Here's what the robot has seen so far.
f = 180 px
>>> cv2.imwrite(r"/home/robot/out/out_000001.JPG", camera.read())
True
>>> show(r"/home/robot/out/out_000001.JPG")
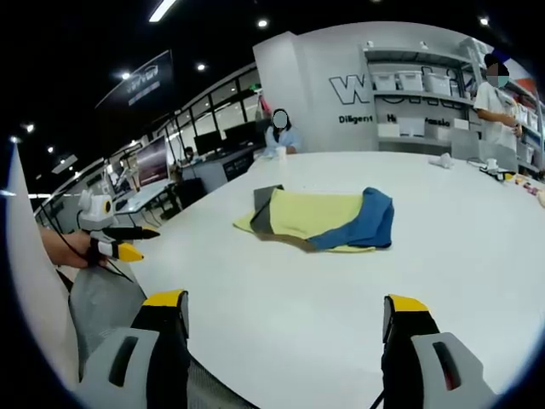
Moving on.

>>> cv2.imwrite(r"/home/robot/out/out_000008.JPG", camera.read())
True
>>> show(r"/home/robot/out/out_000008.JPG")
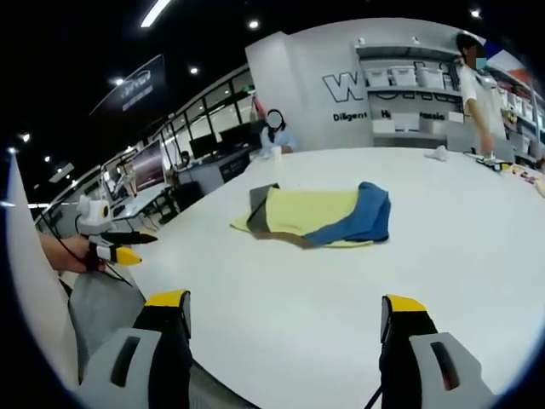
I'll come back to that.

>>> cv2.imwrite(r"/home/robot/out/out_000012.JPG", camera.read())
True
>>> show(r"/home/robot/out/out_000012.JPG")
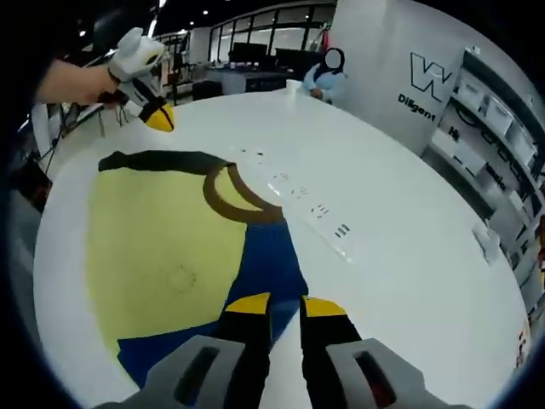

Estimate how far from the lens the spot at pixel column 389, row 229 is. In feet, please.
0.8

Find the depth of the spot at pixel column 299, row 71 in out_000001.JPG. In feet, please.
6.8

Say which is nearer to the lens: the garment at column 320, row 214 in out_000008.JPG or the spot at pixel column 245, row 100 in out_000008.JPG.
garment at column 320, row 214 in out_000008.JPG

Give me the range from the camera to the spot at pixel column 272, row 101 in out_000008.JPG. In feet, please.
8.1

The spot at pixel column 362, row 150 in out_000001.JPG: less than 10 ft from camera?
yes

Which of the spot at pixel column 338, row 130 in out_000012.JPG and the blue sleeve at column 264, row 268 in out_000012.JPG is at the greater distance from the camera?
spot at pixel column 338, row 130 in out_000012.JPG

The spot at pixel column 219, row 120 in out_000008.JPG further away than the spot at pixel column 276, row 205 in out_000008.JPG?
yes

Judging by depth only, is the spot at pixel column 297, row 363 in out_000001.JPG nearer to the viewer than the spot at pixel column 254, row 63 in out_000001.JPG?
yes

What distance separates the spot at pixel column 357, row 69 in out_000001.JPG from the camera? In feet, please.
6.0

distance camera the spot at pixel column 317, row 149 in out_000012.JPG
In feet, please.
1.2

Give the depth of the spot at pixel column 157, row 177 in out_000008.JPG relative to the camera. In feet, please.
2.4

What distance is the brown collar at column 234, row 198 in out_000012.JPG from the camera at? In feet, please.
0.8

